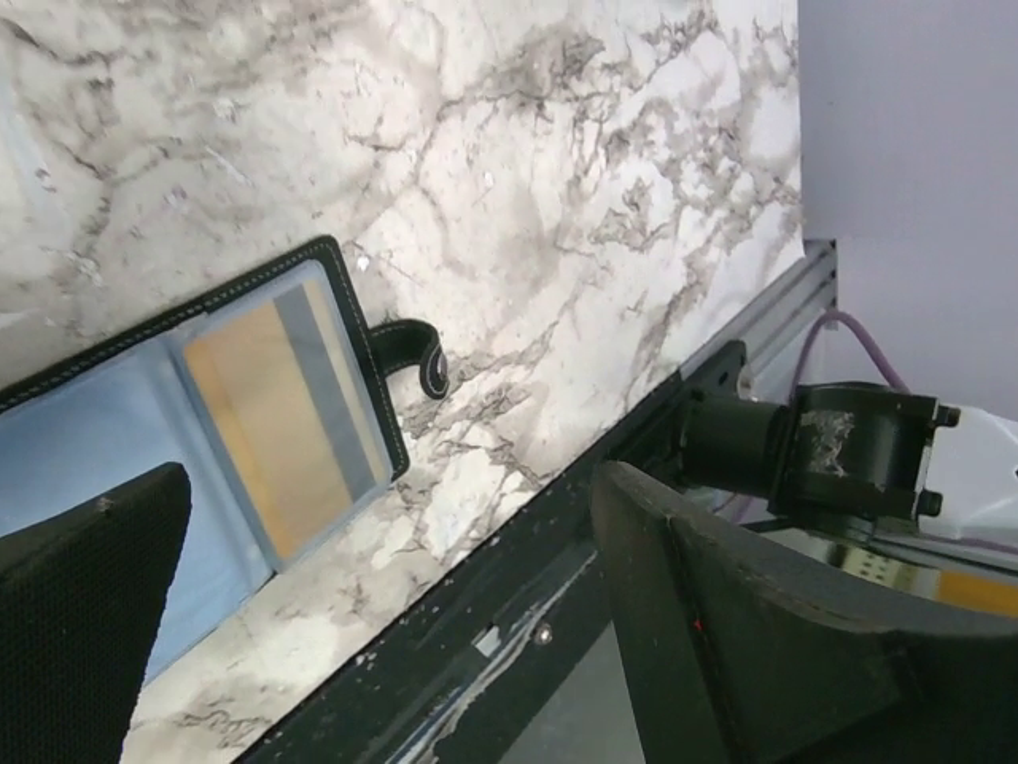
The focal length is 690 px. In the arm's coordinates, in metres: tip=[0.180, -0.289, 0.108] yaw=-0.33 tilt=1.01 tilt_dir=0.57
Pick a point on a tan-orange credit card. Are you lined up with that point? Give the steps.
Tan-orange credit card: pixel (275, 417)
Where the gripper would land, going straight down: (190, 420)
Gap right in the image ≈ 0.031 m
Gap up in the image ≈ -0.003 m
Image right, in the arm's axes = (cos(yaw), sin(yaw)) = (cos(-0.33), sin(-0.33)) = (0.946, -0.324)
Image up, in the arm's axes = (-sin(yaw), cos(yaw)) = (0.324, 0.946)
Move = gap right × image right + gap up × image up = 0.031 × (0.946, -0.324) + (-0.003) × (0.324, 0.946) = (0.028, -0.013) m
Target = tip + move = (0.180, -0.289) + (0.028, -0.013) = (0.208, -0.302) m
Length of the move = √(0.028² + (-0.013)²) = 0.031 m
Lined up (within 0.02 m)? 0.031 ≥ 0.02, so no
